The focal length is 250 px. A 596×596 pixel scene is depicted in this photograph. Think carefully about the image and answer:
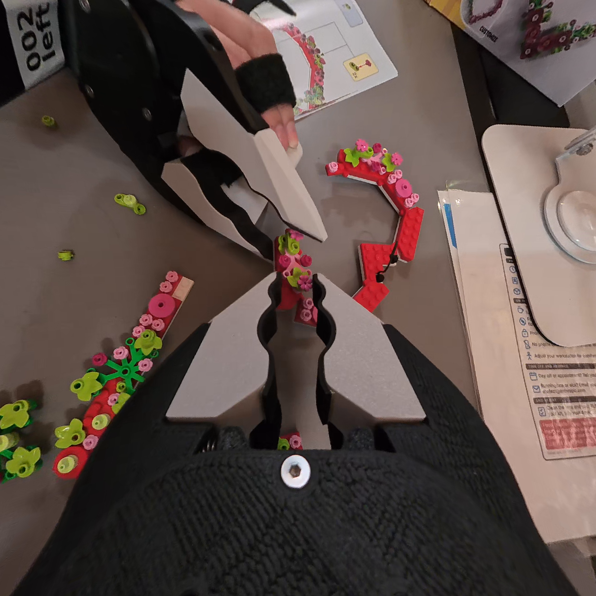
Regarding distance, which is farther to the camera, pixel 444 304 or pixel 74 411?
pixel 444 304

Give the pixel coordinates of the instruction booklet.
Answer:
[332,55]

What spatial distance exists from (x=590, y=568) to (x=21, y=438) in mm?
393

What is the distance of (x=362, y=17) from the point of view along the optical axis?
0.845ft

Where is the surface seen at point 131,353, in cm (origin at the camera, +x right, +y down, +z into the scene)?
(-10.3, 3.4, 15.4)

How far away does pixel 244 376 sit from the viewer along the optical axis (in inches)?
2.95

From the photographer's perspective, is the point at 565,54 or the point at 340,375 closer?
the point at 340,375

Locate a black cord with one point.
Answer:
(381,277)

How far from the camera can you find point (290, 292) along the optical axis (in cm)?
15.7

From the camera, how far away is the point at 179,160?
151 mm

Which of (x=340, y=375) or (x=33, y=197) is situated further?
(x=33, y=197)

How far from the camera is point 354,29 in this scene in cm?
25.4

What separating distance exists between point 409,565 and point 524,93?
0.435 metres

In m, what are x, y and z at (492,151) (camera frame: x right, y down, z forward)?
(0.194, -0.146, 0.249)

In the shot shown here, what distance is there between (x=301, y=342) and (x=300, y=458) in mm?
131

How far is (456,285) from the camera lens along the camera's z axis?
0.215 m

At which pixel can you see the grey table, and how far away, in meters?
(97,225), 0.177 meters

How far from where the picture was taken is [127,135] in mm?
150

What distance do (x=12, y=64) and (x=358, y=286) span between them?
0.215m

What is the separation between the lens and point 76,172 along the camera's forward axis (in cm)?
18.2
